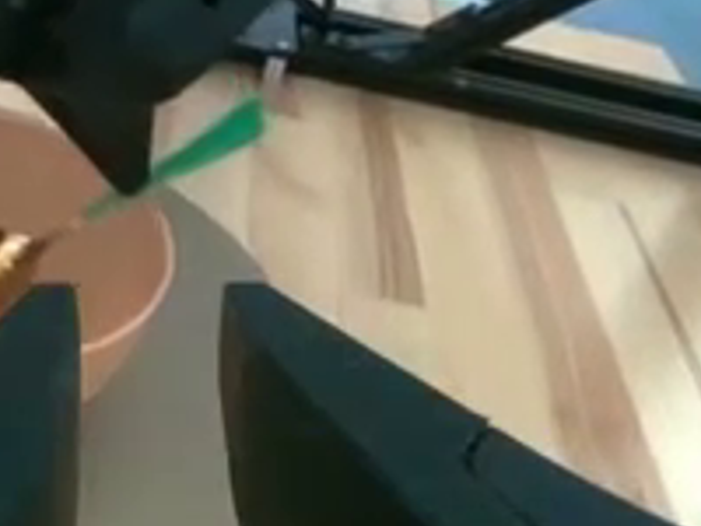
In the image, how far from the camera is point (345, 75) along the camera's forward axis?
2.451 ft

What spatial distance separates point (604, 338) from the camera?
60.4 cm

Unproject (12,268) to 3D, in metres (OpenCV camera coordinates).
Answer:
(-0.131, 0.003, 0.432)

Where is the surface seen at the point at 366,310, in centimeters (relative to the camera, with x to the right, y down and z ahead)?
(0.5, 2.2, 56.1)

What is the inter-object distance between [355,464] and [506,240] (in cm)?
58.4

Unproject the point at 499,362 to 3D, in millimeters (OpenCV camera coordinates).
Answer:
(64, 44, 560)

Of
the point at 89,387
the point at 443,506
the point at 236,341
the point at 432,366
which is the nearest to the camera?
the point at 443,506

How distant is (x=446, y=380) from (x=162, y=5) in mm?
266

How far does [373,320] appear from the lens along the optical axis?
0.556 metres

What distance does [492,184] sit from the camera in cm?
70.1

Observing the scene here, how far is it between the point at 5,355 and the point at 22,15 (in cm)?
28.0

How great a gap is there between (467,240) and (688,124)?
0.242m

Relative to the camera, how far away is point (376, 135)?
70.8cm

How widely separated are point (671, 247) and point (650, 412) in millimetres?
160

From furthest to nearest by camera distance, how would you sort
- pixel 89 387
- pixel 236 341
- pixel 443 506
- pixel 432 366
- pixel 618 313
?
pixel 618 313, pixel 432 366, pixel 89 387, pixel 236 341, pixel 443 506

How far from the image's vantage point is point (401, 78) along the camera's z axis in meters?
0.754

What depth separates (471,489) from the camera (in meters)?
0.072

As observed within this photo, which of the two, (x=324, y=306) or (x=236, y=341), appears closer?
(x=236, y=341)

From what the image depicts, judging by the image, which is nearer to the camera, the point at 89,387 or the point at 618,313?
the point at 89,387

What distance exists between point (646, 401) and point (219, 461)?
221 mm

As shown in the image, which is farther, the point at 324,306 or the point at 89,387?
the point at 324,306

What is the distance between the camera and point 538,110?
0.774 meters

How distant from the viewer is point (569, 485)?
7.5 centimetres
